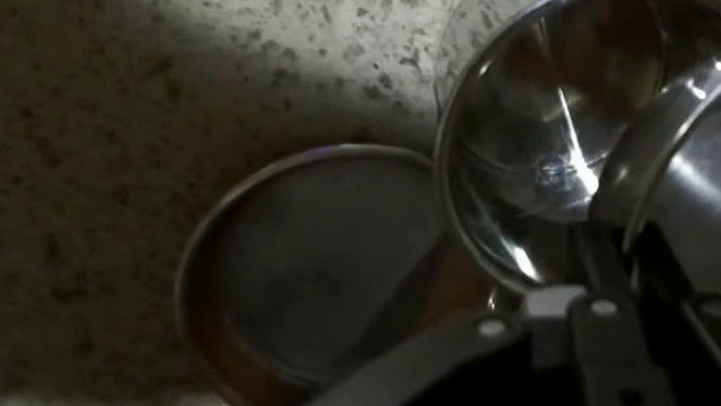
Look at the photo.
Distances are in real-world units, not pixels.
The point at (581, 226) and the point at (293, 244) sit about 17 centimetres from each other.
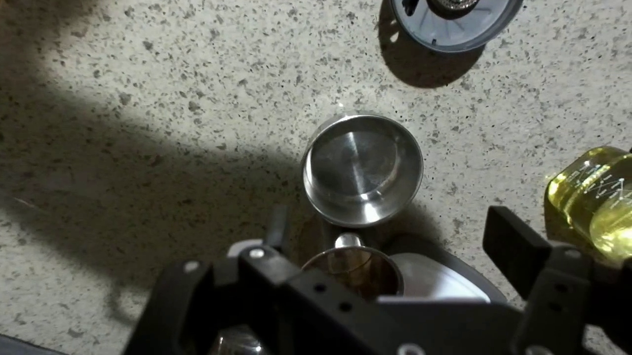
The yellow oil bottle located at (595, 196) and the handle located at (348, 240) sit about 23 centimetres from each other.
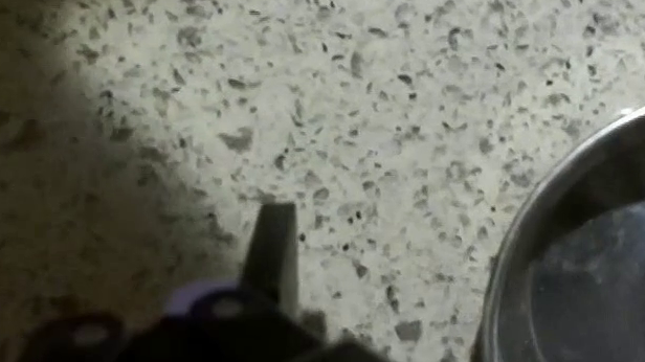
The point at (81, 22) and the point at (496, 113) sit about 12 centimetres from each other.
